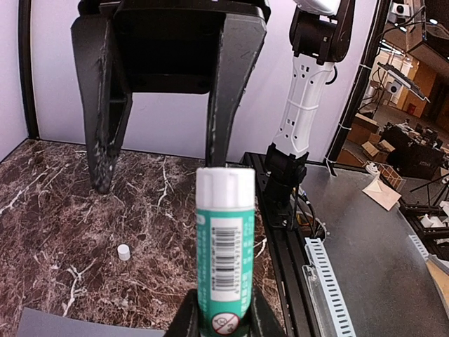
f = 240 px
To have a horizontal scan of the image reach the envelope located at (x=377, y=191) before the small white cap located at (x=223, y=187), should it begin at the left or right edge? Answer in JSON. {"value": "right"}
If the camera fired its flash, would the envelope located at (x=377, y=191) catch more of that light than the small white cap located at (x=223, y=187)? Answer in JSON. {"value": "no"}
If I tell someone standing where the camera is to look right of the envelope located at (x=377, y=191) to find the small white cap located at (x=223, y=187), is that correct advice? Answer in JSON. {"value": "no"}
